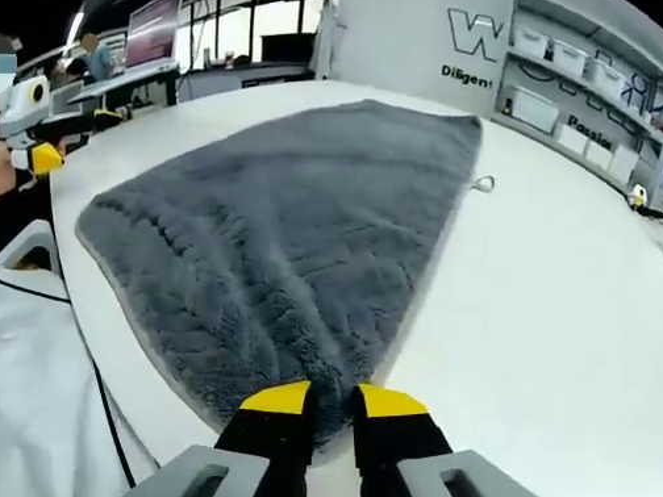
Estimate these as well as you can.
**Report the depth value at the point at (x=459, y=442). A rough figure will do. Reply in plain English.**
Close to 4 inches.

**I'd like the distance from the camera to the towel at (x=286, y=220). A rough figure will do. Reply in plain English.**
Approximately 8 inches.

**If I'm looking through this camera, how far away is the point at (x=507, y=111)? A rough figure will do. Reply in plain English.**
Its depth is about 68 inches.

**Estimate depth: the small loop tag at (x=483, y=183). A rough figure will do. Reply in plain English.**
I'd estimate 13 inches.

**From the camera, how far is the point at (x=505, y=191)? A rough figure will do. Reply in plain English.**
About 13 inches.

